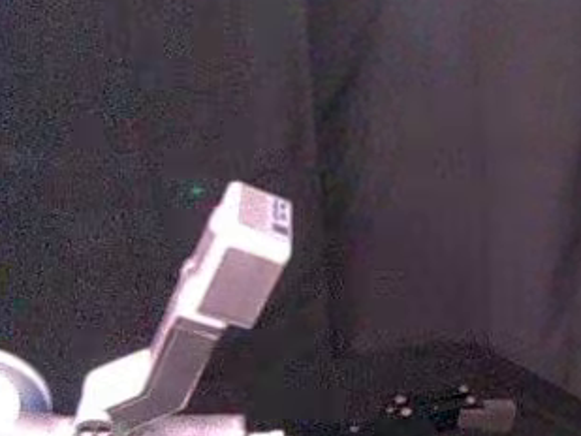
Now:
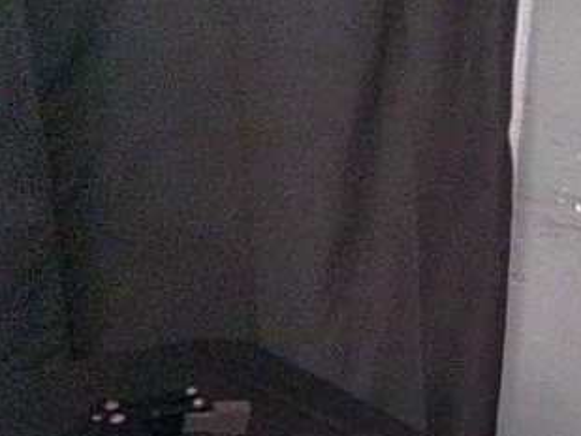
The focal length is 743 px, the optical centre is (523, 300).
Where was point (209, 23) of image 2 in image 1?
[455, 48]
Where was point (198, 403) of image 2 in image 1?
[470, 400]
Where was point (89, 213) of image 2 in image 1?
[351, 226]
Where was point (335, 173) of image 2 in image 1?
[563, 184]
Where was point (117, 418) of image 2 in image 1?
[405, 411]
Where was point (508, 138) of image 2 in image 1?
out of view
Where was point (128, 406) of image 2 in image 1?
[414, 401]
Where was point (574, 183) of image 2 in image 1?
out of view
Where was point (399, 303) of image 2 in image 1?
out of view
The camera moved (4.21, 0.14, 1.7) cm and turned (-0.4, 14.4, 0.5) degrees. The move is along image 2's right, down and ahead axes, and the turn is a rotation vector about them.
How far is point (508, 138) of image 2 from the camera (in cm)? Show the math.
In image 1: out of view, so can't triangulate
Depth by eye ~ 91.1 cm
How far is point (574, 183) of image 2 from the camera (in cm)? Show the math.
In image 1: out of view, so can't triangulate
Depth by eye ~ 89.2 cm
